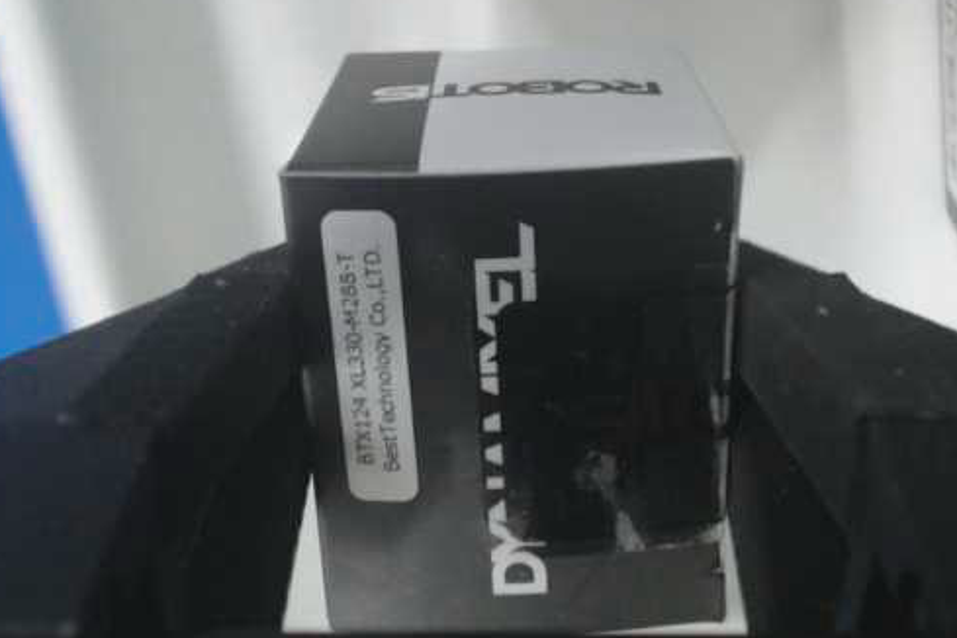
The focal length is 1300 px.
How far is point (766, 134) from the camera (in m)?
0.218
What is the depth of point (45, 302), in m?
0.259
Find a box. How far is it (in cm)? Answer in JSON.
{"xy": [511, 218], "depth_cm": 12.3}
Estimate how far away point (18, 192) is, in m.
0.251
